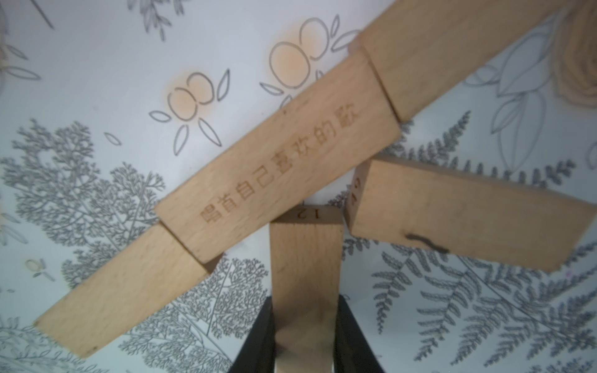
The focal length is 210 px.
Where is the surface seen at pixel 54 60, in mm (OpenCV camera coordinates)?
(-78, -38, 66)

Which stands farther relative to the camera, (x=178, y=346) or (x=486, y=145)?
(x=178, y=346)

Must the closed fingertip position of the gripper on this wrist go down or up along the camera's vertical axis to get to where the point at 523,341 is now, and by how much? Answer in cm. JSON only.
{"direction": "down", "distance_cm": 2.3}

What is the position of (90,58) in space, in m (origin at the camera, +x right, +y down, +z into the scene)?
(-0.067, -0.038, 0.066)

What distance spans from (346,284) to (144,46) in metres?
0.111

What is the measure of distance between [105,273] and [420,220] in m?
0.111

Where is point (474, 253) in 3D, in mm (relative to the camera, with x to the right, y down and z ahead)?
(60, 21, 72)

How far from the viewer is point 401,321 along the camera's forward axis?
0.102 metres

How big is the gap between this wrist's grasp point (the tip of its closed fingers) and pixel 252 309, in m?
0.025

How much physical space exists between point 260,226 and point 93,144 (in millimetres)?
67

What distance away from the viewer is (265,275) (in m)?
0.093

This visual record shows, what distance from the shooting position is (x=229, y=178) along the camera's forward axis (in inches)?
2.49

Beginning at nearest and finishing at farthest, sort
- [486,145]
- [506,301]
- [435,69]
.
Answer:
[435,69], [486,145], [506,301]

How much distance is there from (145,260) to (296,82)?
77 millimetres

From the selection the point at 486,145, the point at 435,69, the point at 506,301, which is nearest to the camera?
the point at 435,69

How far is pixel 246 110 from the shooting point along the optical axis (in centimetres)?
7.1

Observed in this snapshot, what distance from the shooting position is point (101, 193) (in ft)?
0.264

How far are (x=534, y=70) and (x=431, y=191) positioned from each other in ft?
0.163

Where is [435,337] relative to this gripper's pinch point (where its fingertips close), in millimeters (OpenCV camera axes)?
(67, 20, 10)

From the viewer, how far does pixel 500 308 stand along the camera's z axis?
0.099 m

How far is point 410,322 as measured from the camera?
10.2 cm

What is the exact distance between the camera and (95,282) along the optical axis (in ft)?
0.251

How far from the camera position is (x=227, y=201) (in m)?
0.066

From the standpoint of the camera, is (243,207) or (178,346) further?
(178,346)

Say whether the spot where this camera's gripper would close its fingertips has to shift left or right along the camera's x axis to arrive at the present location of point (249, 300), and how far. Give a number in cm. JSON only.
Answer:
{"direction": "left", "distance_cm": 2.5}

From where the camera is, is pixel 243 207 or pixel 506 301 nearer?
pixel 243 207
